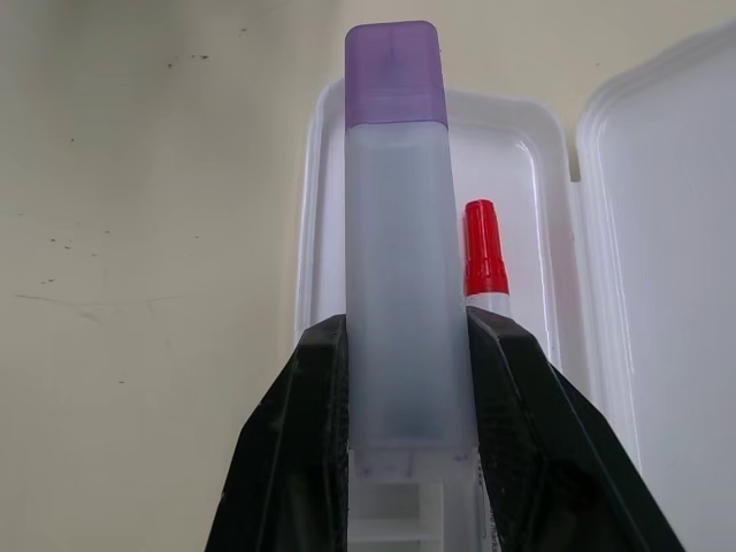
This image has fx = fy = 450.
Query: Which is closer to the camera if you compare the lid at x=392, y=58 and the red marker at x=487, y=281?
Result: lid
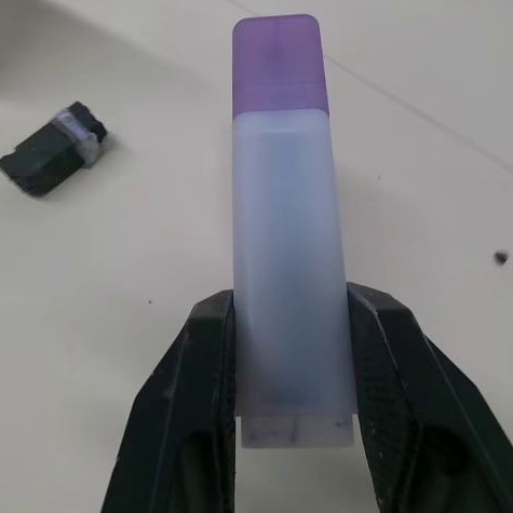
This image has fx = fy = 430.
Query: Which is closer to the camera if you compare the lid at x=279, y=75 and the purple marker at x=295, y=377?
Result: purple marker
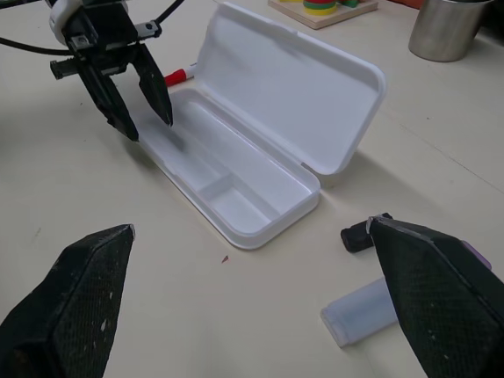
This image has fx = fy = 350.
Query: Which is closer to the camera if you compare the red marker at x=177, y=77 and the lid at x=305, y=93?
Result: lid
